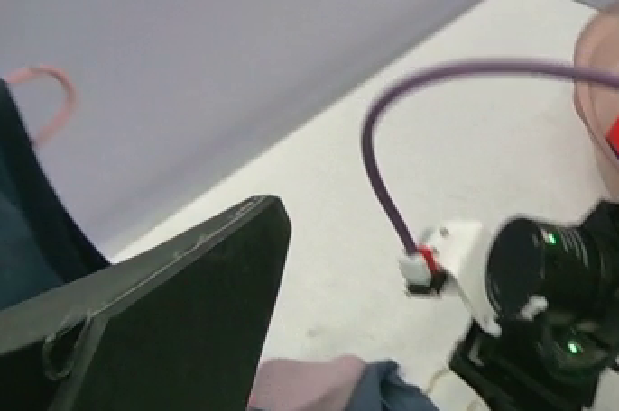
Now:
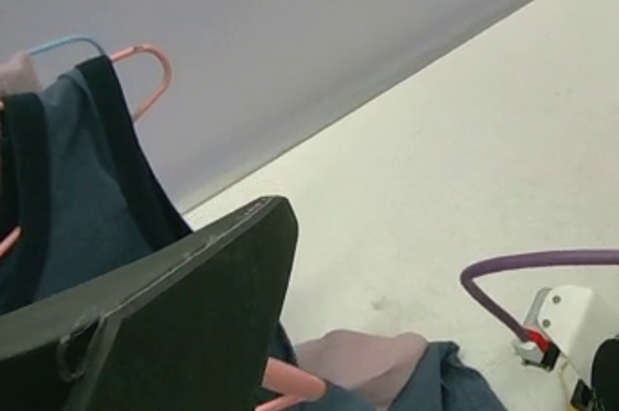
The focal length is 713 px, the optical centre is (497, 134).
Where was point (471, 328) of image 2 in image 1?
[411, 347]
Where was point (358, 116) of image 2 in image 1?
[281, 146]
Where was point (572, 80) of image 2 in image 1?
[494, 95]
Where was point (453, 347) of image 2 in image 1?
[393, 365]
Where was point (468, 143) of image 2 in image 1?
[394, 164]
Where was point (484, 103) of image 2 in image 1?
[408, 124]
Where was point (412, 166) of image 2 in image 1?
[339, 192]
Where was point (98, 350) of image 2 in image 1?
on the gripper
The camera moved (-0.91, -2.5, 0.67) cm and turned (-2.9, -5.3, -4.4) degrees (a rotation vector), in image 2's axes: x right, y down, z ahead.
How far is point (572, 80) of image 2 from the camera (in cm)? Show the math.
In image 1: (494, 95)
Lens distortion: small
Corrected for the turn = (494, 95) rotated by (2.9, 5.3, 4.4) degrees = (565, 61)
Shift in y = 61 − 80 = -19 px
Pixels from centre = 61 − 134 = -73 px
Depth = (focal length × move down − pixels from centre × move ahead) / shift = (713 × (-2.5) − (-73) × 0.67) / (-19) = (-1782.5 − (-48.91)) / (-19) = -1733.59 / (-19) = 91.2 cm
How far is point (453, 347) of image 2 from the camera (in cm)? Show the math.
In image 1: (393, 365)
Lens distortion: small
Corrected for the turn = (393, 365) rotated by (2.9, 5.3, 4.4) degrees = (445, 318)
Shift in y = 318 − 347 = -29 px
Pixels from centre = 318 − 134 = 184 px
Depth = (focal length × move down − pixels from centre × move ahead) / shift = (713 × (-2.5) − 184 × 0.67) / (-29) = (-1782.5 − 123.28) / (-29) = -1905.78 / (-29) = 65.7 cm
